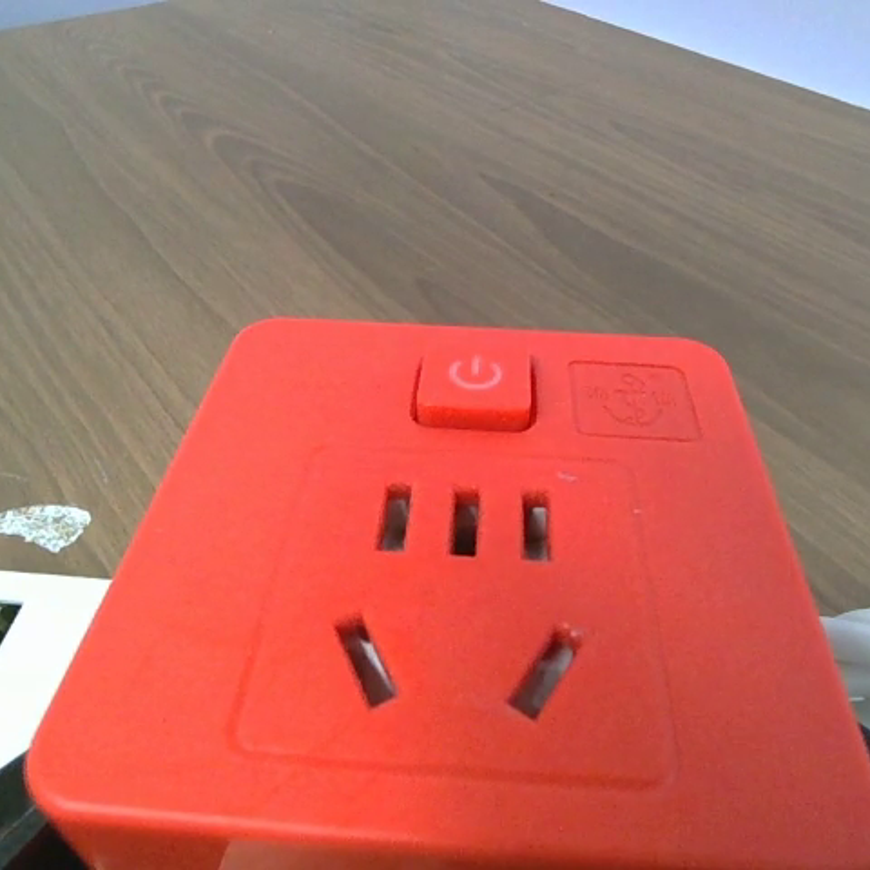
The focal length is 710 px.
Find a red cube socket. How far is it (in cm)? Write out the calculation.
Position in the image: (461, 602)
Edges: (107, 595), (809, 595)
Apparent size = 809 − 107 = 702 px
True size ≈ 5.9 cm
Distance from the camera = focal length × true size ÷ apparent size = 710 × 5.9 ÷ 702 = 6.0 cm
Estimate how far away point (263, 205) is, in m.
0.289
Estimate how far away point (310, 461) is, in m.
0.069
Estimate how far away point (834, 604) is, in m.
0.163
